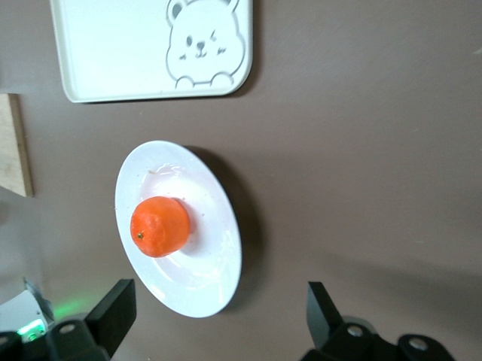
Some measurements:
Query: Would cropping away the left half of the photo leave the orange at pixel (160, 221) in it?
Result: No
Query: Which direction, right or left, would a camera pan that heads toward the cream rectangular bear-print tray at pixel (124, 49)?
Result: Left
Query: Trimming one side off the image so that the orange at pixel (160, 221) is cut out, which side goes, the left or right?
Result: Left
